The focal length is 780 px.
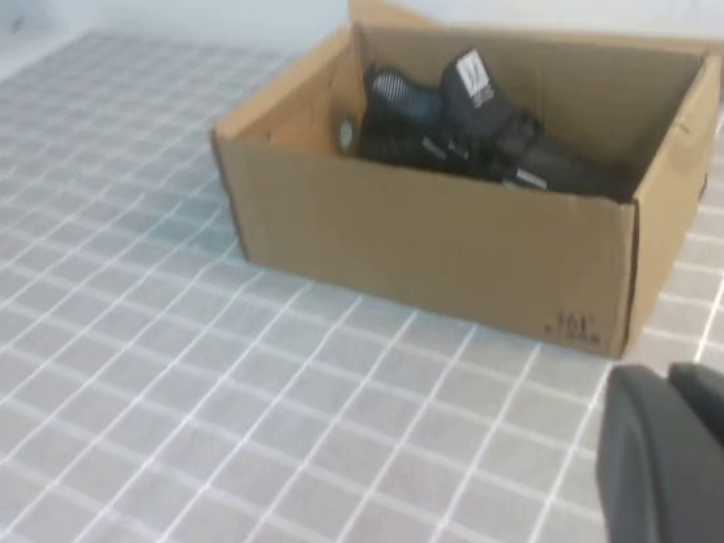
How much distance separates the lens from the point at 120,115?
0.953m

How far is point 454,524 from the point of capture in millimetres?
444

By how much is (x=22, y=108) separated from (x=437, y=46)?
594 mm

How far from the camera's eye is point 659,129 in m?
0.631

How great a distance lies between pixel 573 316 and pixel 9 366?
42.5 centimetres

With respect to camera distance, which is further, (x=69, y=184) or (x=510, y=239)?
(x=69, y=184)

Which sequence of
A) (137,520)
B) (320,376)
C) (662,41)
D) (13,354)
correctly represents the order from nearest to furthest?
(137,520)
(320,376)
(13,354)
(662,41)

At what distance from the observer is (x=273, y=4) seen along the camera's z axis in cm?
101.5

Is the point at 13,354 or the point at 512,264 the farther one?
the point at 13,354

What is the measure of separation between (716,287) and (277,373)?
12.61 inches

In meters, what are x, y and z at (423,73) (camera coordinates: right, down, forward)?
(0.056, -0.180, 0.717)

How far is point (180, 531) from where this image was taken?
1.532 feet

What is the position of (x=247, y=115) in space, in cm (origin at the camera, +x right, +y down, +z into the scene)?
(-9.1, -12.4, 62.5)

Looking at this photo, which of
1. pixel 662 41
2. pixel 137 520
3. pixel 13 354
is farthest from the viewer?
pixel 662 41

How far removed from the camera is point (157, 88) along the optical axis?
39.53 inches

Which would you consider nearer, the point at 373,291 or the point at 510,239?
the point at 510,239

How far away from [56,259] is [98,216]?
0.070 metres

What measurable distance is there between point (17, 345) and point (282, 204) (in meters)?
0.244

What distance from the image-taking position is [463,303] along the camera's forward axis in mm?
564

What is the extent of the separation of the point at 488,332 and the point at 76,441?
0.972ft

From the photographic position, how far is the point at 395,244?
0.561 m

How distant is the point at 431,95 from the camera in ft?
2.238

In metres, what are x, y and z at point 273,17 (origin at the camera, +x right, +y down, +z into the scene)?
(-0.116, -0.331, 1.027)
